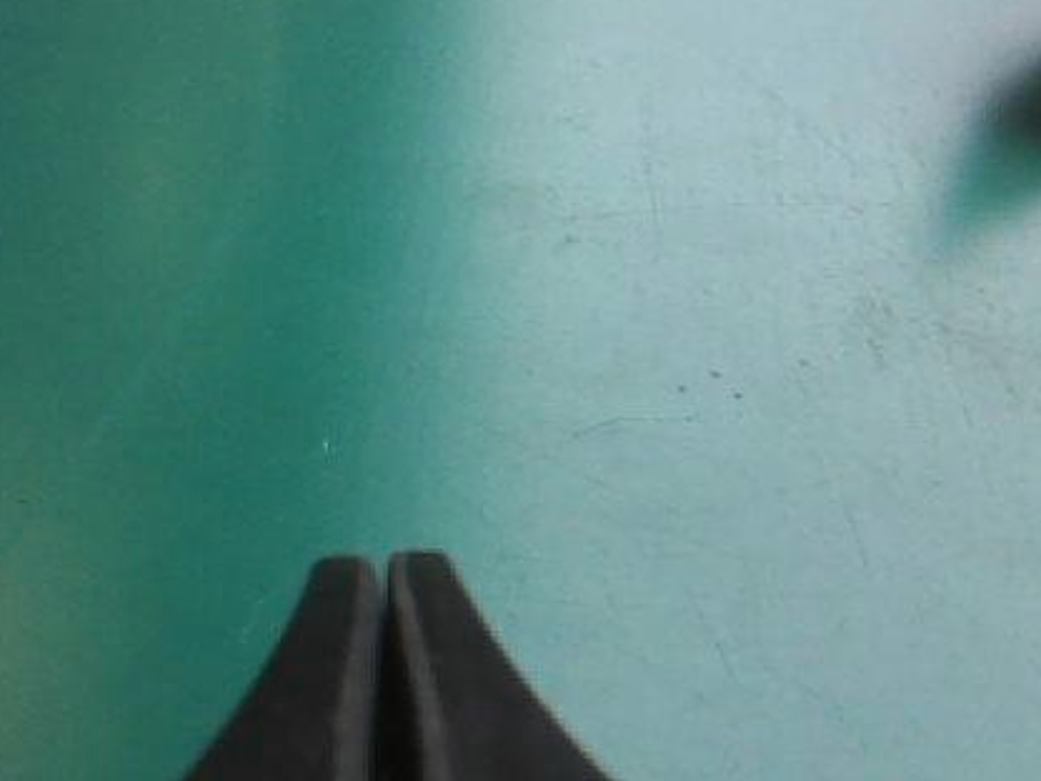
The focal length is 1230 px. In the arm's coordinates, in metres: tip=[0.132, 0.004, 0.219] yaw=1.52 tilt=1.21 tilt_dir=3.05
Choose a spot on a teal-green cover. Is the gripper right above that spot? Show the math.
Teal-green cover: pixel (206, 236)
Spot straight below the gripper: below the image
Error right in the image ≈ -0.039 m
Error up in the image ≈ 0.262 m
Image right, in the arm's axes = (cos(yaw), sin(yaw)) = (cos(1.52), sin(1.52)) = (0.051, 0.999)
Image up, in the arm's axes = (-sin(yaw), cos(yaw)) = (-0.999, 0.051)
Move = error right × image right + error up × image up = -0.039 × (0.051, 0.999) + 0.262 × (-0.999, 0.051) = (-0.264, -0.026) m
New position = tip + move = (0.132, 0.004) + (-0.264, -0.026) = (-0.132, -0.022) m
Distance to move = √((-0.264)² + (-0.026)²) = 0.265 m
Lined up (within 0.02 m)? 0.265 ≥ 0.02, so no
